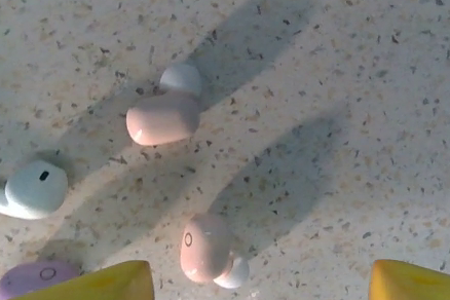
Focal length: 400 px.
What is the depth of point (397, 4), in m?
0.142
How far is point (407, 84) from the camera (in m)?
0.145
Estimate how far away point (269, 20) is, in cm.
13.2
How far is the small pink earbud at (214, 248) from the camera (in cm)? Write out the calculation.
True size ~ 2.2 cm
Endpoints: (214, 215), (214, 282)
Size in the image = 282 - 215 = 67 px
Depth = focal length * true size / size in the image = 400 * 2.2 / 67 = 13.1 cm
